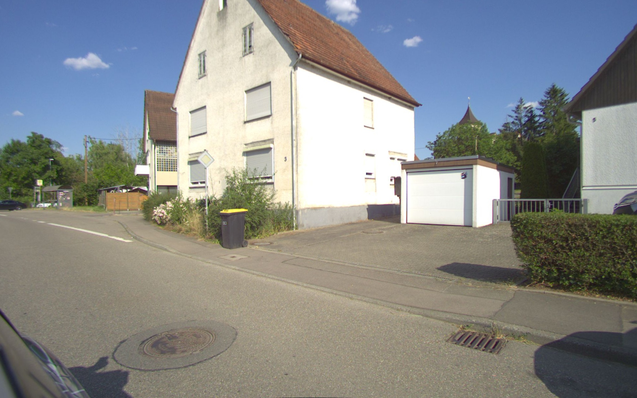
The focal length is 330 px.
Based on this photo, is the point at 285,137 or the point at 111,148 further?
the point at 111,148

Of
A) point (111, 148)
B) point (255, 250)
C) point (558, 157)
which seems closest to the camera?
point (255, 250)

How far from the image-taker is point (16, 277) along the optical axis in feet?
22.5

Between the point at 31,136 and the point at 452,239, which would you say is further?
the point at 31,136

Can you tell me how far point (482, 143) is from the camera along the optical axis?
209 feet

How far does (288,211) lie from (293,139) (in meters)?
2.71

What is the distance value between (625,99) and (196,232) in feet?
48.0

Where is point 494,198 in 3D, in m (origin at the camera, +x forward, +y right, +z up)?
(13.36, 7.30, -0.02)

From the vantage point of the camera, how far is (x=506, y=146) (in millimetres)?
63312

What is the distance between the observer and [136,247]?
1106cm

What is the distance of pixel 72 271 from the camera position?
740cm

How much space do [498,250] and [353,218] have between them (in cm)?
766

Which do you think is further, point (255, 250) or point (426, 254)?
point (255, 250)

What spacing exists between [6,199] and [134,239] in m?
55.1

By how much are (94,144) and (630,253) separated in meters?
81.0

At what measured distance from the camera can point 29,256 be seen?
9.56 m

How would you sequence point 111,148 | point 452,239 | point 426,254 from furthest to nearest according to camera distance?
point 111,148, point 452,239, point 426,254

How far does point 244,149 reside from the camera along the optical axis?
15.1m

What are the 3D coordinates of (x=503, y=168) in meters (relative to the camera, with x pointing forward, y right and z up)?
(14.46, 8.30, 1.23)

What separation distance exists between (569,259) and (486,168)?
340 inches

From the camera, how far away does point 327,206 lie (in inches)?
552

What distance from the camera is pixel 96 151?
6868 centimetres

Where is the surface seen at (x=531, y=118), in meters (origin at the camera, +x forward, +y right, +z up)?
(69.01, 45.54, 16.00)
